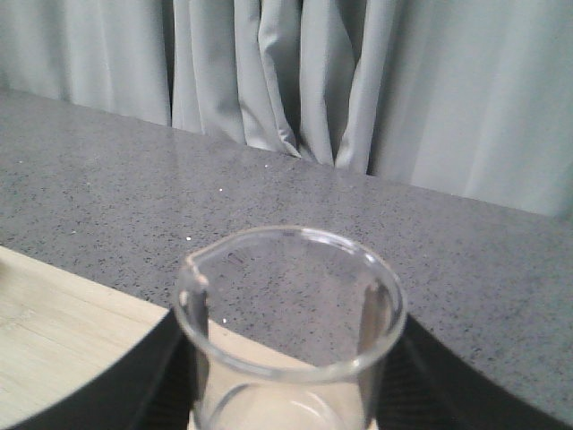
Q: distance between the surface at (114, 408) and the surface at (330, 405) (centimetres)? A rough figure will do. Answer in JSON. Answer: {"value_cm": 4}
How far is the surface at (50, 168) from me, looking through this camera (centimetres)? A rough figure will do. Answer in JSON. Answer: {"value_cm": 47}
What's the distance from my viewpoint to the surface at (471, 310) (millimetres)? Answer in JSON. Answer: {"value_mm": 315}
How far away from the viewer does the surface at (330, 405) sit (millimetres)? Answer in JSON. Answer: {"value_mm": 81}
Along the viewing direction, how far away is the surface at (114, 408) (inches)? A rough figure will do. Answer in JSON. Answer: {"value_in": 3}
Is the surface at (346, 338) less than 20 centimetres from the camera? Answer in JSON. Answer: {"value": true}
